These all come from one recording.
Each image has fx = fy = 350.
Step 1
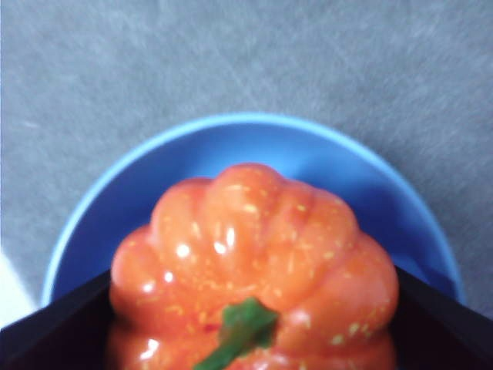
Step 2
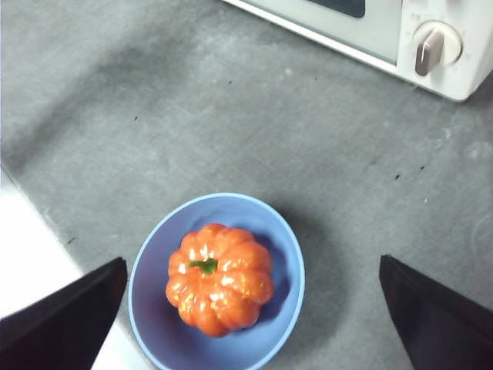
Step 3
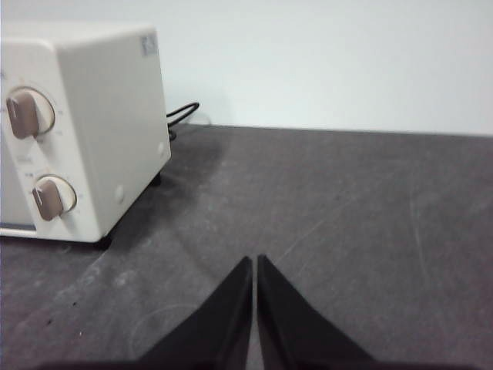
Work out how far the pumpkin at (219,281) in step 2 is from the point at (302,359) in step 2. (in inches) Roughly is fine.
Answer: approx 4 inches
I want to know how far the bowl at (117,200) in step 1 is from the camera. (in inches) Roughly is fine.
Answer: Around 5 inches.
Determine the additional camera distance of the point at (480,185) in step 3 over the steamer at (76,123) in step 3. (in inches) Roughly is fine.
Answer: By about 9 inches.
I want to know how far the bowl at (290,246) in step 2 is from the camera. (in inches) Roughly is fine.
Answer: The depth is 11 inches.
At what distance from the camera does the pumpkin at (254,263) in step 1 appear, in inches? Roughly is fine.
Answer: 3 inches, roughly.
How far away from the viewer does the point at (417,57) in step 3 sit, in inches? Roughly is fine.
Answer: The camera is 25 inches from the point at (417,57) in step 3.
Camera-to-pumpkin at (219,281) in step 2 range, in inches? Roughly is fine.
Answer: It's about 10 inches away.
